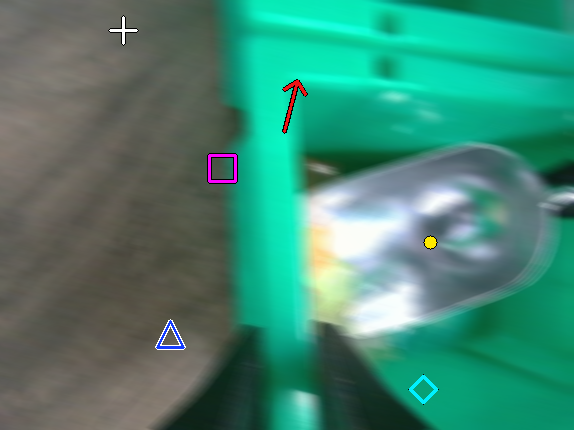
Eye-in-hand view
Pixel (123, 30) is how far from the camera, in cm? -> Roughly 13.8 cm.
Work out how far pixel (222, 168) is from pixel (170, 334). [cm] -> Estimated: 7.1 cm.
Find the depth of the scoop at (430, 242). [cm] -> 14.1 cm from the camera.
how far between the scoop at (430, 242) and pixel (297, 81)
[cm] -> My estimate is 9.2 cm.
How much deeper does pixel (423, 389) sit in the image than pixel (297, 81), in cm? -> It's 6.7 cm deeper.
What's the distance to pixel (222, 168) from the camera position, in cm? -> Looks like 14.9 cm.
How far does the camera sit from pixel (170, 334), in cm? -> Looks like 13.9 cm.
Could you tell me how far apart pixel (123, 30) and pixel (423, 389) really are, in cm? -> Close to 19.1 cm.
